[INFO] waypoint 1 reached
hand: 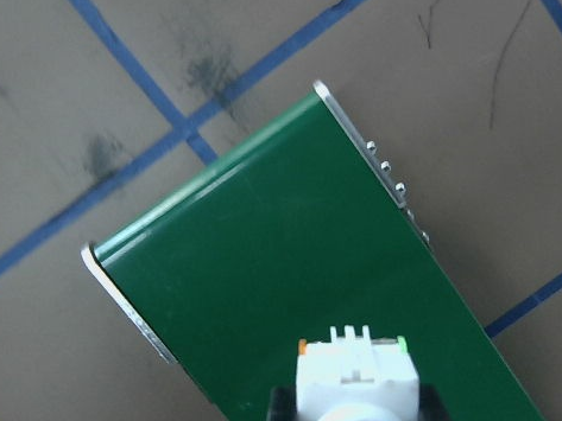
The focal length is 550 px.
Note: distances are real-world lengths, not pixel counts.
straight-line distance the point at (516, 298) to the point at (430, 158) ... 4.7in
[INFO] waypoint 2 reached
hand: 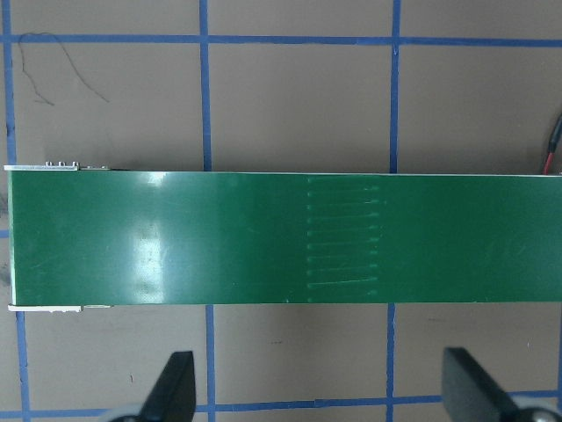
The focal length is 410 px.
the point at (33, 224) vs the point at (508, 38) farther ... the point at (508, 38)
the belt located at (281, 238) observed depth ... 18.1in
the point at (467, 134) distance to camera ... 21.1in
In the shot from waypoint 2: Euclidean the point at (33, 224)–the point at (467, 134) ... 21.1in
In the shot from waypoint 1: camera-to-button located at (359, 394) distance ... 5.6in
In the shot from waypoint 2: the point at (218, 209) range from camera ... 17.9in
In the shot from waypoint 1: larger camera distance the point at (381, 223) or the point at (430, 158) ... the point at (430, 158)
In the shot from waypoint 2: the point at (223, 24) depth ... 20.1in
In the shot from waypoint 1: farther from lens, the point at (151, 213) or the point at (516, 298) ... the point at (516, 298)
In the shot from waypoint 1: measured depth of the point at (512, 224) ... 14.6in
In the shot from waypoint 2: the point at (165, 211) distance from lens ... 17.8in
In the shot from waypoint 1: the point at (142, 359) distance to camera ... 15.1in
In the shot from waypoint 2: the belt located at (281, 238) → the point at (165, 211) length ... 5.2in
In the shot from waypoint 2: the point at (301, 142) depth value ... 20.6in
